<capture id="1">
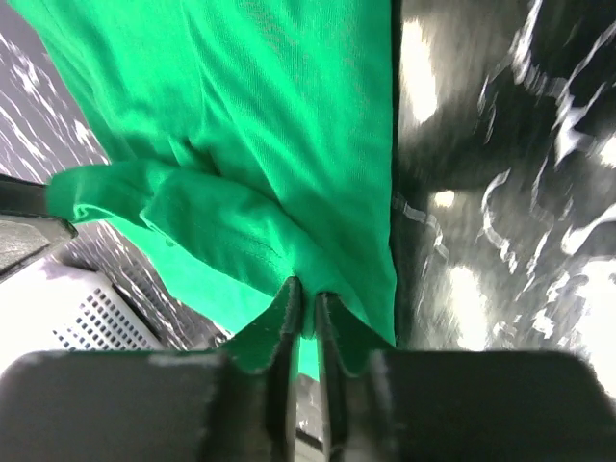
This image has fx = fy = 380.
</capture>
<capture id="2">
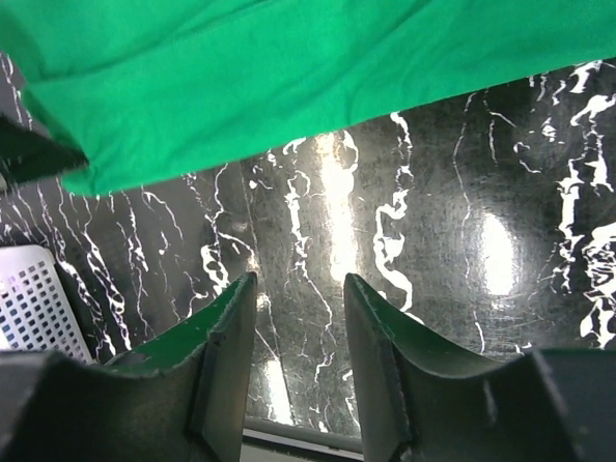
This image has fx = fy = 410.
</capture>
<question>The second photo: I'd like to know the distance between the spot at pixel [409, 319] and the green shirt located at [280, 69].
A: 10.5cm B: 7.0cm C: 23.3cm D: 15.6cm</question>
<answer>C</answer>
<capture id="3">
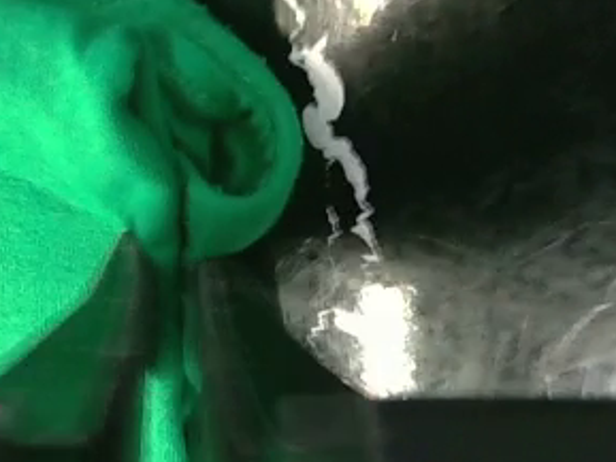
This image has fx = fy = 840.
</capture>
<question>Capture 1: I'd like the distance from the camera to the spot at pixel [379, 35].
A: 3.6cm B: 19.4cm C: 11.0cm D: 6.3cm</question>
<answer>C</answer>
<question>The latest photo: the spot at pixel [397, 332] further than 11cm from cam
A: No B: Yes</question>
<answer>B</answer>
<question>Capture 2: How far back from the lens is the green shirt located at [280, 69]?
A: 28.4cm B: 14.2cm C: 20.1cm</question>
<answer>A</answer>
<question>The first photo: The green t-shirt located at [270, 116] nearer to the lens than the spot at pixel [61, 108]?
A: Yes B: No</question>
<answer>A</answer>
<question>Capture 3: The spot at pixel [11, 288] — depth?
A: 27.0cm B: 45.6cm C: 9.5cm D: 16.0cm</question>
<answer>D</answer>
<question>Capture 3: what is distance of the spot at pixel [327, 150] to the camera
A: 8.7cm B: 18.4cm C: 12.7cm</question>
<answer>C</answer>
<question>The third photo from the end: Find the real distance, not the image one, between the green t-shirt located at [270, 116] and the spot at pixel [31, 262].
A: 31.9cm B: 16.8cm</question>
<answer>B</answer>
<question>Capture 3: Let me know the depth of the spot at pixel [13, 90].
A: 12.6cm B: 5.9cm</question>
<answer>A</answer>
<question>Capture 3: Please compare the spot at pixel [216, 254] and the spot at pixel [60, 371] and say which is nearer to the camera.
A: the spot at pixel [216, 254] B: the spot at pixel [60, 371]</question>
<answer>B</answer>
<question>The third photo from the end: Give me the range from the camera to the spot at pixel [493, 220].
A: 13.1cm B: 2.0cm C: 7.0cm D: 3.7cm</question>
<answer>A</answer>
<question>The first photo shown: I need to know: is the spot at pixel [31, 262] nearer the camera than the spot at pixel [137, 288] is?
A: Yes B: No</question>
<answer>A</answer>
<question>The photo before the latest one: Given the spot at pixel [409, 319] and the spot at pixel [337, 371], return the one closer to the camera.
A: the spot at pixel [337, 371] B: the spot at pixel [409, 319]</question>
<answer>B</answer>
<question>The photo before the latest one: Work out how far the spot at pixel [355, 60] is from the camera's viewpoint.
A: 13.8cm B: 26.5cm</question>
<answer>B</answer>
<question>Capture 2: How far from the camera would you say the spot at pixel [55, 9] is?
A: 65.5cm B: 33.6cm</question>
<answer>B</answer>
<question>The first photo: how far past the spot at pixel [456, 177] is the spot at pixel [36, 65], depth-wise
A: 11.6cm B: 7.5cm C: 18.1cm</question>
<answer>A</answer>
